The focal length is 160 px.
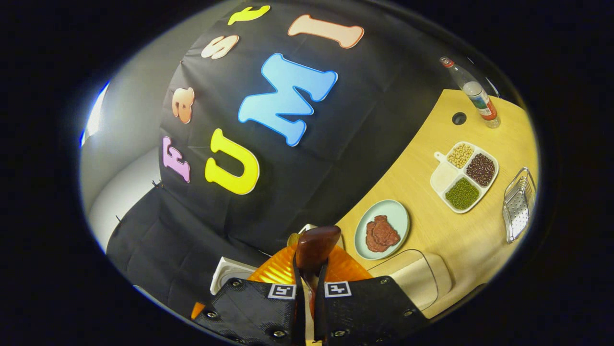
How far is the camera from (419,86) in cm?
35.2

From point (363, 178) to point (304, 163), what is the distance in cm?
24.6

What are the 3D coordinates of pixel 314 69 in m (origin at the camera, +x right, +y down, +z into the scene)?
(0.023, -0.421, 0.419)

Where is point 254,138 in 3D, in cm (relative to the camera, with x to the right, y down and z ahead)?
(-21.5, -17.0, 57.8)

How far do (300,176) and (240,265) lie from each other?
44.1cm

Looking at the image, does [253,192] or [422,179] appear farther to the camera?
[253,192]

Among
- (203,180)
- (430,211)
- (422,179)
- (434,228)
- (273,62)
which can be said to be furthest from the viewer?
(203,180)

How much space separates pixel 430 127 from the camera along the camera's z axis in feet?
1.22

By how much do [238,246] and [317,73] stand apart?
1060 mm

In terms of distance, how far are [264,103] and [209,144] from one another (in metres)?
0.35

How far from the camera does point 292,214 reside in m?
0.71

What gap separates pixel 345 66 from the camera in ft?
1.28

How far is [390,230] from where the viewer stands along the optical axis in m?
0.35

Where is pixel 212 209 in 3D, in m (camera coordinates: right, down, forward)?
(-0.562, 0.222, 0.760)

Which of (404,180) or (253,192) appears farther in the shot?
(253,192)

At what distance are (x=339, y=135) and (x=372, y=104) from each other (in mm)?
178

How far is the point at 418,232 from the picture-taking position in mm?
280

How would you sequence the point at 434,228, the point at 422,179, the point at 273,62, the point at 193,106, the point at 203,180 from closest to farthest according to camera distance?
the point at 434,228 < the point at 422,179 < the point at 273,62 < the point at 193,106 < the point at 203,180

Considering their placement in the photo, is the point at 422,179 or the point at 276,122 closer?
the point at 422,179

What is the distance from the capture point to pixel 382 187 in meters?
0.52

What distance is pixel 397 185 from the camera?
0.45 m

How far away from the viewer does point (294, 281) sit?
0.227 feet

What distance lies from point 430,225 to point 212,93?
93.5cm
